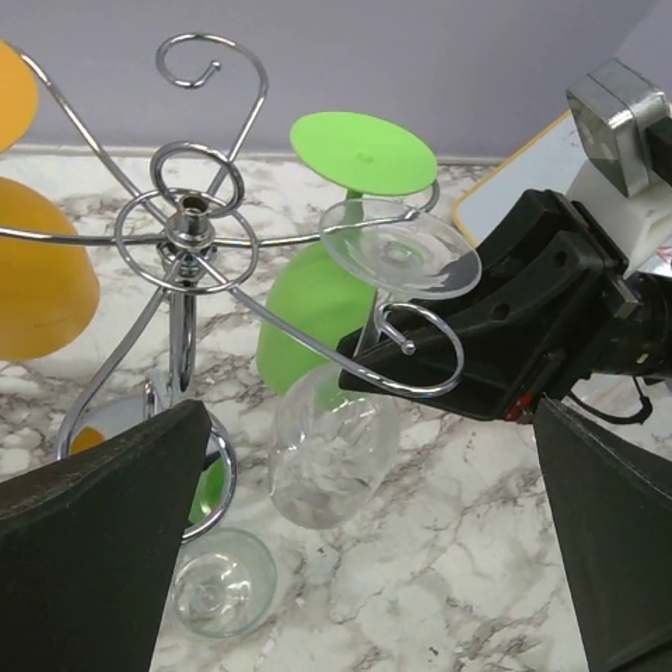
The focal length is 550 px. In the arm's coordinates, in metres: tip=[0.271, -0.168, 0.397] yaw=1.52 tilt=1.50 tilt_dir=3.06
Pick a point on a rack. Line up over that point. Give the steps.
Rack: at (188, 245)
Where the gripper would land: (201, 620)
Offset right in the picture ≈ -0.062 m
Offset up in the picture ≈ 0.089 m
Picture right, in the arm's axes = (cos(yaw), sin(yaw)) = (cos(1.52), sin(1.52)) = (0.051, 0.999)
Picture up, in the arm's axes = (-sin(yaw), cos(yaw)) = (-0.999, 0.051)
Move = offset right × picture right + offset up × picture up = -0.062 × (0.051, 0.999) + 0.089 × (-0.999, 0.051) = (-0.092, -0.057) m
Target = tip + move = (0.271, -0.168) + (-0.092, -0.057) = (0.179, -0.225) m
Distance to move = √((-0.092)² + (-0.057)²) = 0.108 m
Lined up before moving (within 0.02 m)? 0.108 ≥ 0.02, so no
